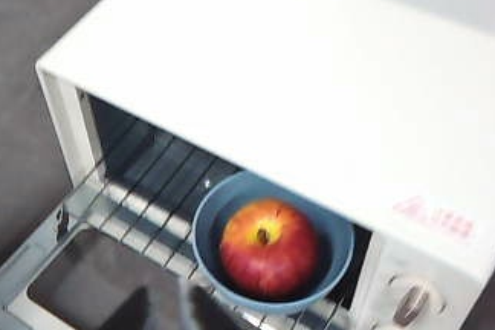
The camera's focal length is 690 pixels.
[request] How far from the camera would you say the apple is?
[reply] The z-distance from the camera to the apple is 495 mm.
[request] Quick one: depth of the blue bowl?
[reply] The distance between the lens and the blue bowl is 539 mm.
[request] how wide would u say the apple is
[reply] Side to side, the width of the apple is about 72 mm.
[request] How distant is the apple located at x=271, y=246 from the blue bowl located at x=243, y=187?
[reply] The distance of the blue bowl located at x=243, y=187 from the apple located at x=271, y=246 is about 63 mm.
